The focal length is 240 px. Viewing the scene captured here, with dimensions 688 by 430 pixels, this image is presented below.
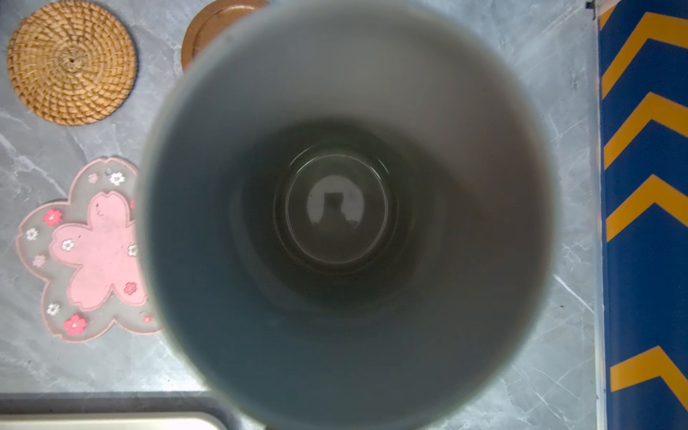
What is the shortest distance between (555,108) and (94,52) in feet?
1.470

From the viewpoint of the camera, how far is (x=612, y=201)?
28.9 cm

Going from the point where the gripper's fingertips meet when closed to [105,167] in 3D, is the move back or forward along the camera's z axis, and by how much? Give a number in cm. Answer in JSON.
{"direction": "forward", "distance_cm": 12.6}

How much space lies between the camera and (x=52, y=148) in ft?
0.719

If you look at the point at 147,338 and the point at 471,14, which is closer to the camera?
the point at 147,338

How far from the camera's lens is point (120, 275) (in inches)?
8.55

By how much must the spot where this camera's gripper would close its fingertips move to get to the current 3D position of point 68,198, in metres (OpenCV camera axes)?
(-0.239, -0.059, 0.122)

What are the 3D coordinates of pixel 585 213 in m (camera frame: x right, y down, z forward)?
(0.254, 0.005, 0.245)

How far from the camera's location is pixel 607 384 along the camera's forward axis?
11.37 inches

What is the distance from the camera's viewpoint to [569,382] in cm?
23.8

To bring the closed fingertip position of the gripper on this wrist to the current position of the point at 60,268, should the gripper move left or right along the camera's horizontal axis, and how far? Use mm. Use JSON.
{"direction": "left", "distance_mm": 245}

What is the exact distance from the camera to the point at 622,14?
28.3 cm

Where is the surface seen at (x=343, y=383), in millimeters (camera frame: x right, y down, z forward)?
(2, 47, 69)

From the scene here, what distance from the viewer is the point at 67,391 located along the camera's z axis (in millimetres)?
213

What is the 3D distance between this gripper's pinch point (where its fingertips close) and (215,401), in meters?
0.201

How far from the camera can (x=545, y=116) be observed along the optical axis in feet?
0.808

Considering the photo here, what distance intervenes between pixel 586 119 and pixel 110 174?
1.537 ft

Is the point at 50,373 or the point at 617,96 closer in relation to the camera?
the point at 50,373

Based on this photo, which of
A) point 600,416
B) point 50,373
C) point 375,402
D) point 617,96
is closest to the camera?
point 375,402

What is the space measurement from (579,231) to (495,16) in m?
0.222

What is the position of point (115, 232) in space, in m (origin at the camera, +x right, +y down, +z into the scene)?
(-0.199, 0.020, 0.218)

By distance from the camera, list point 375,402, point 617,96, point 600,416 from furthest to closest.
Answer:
point 617,96 > point 600,416 > point 375,402

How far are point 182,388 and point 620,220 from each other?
0.495 m

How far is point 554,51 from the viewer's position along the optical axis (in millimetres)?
249

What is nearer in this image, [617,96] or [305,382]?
[305,382]

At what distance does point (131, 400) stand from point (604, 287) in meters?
0.520

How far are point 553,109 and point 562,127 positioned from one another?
1.9cm
